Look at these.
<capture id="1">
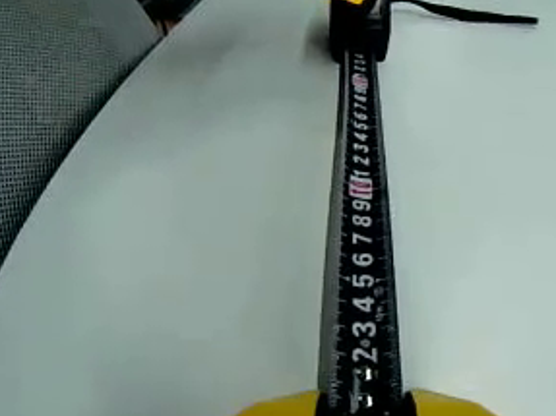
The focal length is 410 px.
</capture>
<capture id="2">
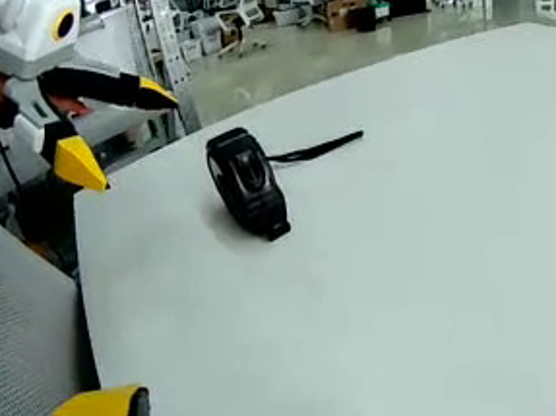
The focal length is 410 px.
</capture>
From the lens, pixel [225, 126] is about 64.2 cm away.
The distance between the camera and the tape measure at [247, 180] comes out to 36.6 cm.
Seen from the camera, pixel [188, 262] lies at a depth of 38.2 cm.
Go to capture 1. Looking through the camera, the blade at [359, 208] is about 17.0 cm away.
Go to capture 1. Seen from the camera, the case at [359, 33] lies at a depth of 27.1 cm.
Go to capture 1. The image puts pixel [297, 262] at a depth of 17.3 cm.
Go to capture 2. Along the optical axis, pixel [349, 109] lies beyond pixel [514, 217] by 27.7 cm.
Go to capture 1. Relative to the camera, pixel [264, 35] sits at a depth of 35.1 cm.
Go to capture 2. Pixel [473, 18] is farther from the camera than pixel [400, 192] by 365.1 cm.
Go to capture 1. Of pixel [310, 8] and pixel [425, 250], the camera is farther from pixel [310, 8].
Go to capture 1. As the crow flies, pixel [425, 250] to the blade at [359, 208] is 3.4 cm.
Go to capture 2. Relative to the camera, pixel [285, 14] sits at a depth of 479.8 cm.
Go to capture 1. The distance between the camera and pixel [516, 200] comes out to 17.4 cm.
